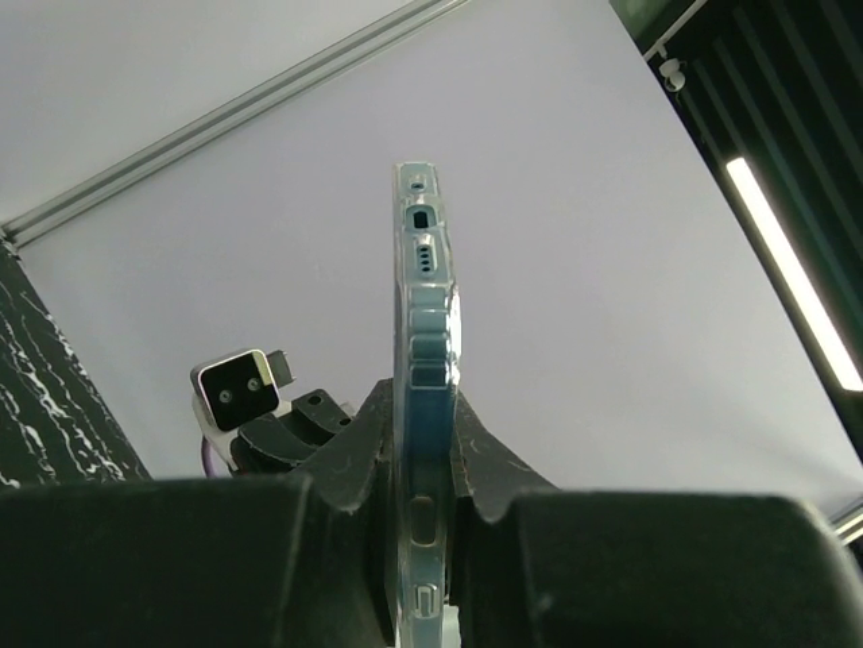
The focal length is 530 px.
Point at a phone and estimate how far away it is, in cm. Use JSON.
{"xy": [426, 354], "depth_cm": 9.5}
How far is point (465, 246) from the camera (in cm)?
79.9
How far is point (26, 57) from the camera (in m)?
0.585
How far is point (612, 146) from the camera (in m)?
0.804
